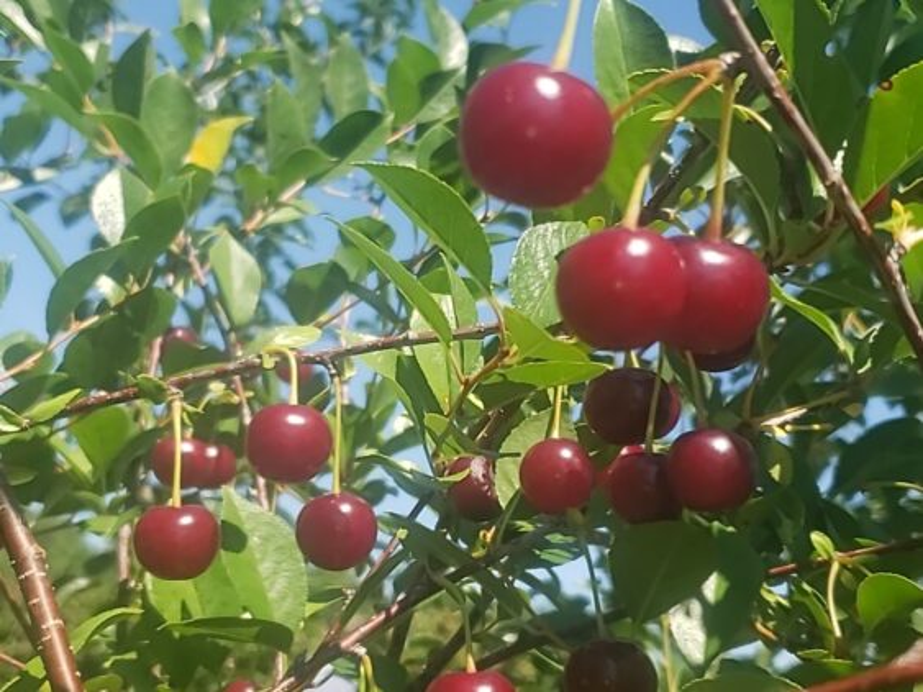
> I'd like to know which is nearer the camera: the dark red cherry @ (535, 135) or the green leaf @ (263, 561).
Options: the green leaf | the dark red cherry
the dark red cherry
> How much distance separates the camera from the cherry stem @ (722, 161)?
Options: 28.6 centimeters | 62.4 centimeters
28.6 centimeters
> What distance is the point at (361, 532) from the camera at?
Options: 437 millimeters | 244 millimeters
437 millimeters
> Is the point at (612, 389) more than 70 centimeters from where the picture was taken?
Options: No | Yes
No
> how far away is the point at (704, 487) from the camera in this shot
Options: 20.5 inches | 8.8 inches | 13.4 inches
13.4 inches
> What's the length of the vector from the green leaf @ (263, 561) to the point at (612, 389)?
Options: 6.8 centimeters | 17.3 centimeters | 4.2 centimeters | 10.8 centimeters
10.8 centimeters
